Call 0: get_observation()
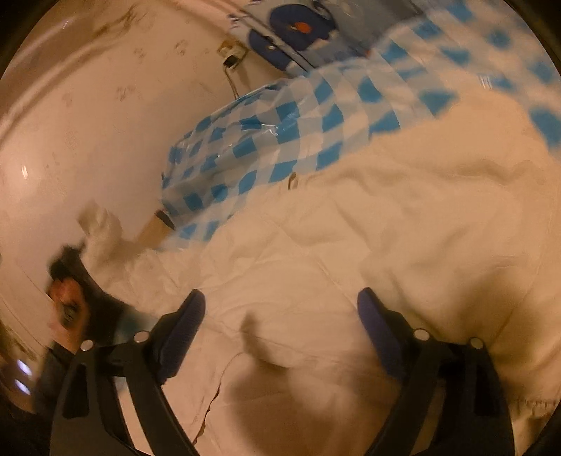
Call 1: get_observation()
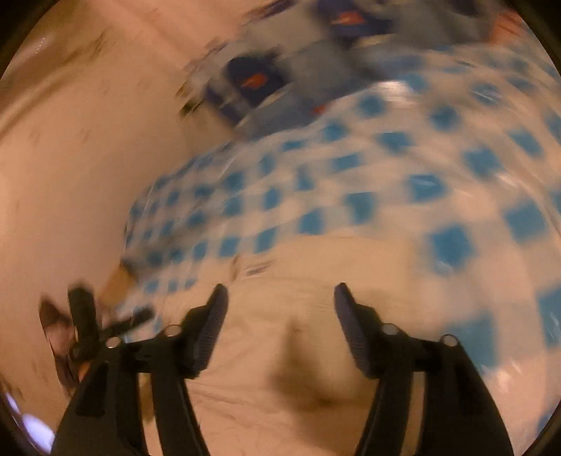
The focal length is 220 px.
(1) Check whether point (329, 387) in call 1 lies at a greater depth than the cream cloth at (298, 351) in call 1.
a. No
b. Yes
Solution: a. No
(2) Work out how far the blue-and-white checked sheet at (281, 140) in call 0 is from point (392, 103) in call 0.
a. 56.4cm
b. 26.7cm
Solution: b. 26.7cm
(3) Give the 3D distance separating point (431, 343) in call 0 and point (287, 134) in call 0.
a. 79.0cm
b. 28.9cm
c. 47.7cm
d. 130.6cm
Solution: c. 47.7cm
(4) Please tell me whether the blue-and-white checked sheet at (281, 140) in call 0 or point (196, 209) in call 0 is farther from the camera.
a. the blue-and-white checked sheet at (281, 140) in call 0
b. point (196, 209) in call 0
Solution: b. point (196, 209) in call 0
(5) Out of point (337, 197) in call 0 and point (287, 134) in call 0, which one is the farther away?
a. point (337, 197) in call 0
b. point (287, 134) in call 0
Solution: b. point (287, 134) in call 0
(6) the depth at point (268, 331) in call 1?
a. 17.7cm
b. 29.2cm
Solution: b. 29.2cm
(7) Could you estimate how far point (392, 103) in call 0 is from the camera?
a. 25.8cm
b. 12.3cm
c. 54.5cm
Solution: a. 25.8cm
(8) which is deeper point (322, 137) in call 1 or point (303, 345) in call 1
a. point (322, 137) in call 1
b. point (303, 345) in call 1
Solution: a. point (322, 137) in call 1
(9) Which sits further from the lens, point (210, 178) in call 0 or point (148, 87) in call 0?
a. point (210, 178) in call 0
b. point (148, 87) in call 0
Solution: b. point (148, 87) in call 0
